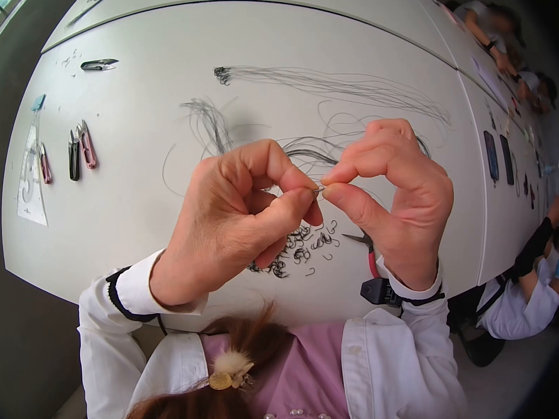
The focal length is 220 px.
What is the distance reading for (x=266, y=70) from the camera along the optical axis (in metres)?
0.284

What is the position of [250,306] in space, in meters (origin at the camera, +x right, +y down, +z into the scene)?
(-0.036, 0.131, 0.273)

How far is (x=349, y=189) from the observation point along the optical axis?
0.385ft

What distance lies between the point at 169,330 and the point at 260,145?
295 mm

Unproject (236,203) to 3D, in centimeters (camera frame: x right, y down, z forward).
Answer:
(-2.4, -0.4, 11.9)

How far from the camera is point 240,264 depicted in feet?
0.375

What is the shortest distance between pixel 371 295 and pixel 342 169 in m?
0.193

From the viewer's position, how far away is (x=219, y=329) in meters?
0.255

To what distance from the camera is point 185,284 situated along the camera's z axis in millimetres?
106

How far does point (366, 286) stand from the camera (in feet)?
0.808

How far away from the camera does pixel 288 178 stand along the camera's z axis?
0.407 feet

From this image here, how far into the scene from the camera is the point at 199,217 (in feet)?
0.360

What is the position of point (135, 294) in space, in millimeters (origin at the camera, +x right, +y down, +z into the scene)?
(-98, 60, 119)

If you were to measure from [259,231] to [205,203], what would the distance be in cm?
3.2

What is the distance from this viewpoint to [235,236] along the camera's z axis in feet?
0.363
